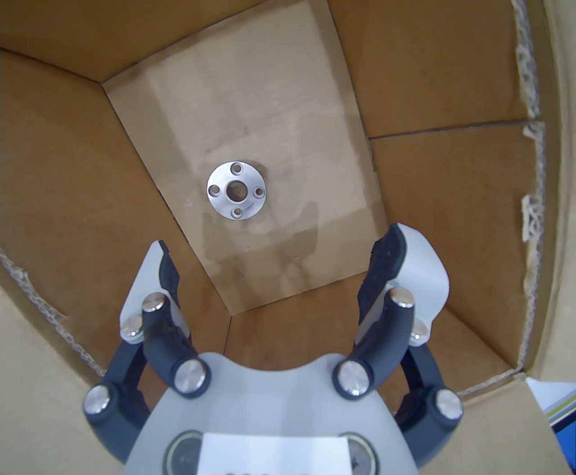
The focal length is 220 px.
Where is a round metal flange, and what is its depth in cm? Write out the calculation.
Pixel: (235, 188)
Edge pixels: (217, 167), (255, 213)
Apparent size = √((255 − 217)² + (213 − 167)²) = 60 px
Physical size ≈ 5.5 cm
Distance from the camera = focal length × physical size / apparent size = 220 × 5.5 / 60 = 20.2 cm
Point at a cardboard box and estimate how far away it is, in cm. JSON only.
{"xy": [455, 127], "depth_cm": 11.0}
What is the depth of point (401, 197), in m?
0.194
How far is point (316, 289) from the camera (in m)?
0.268
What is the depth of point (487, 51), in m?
0.075
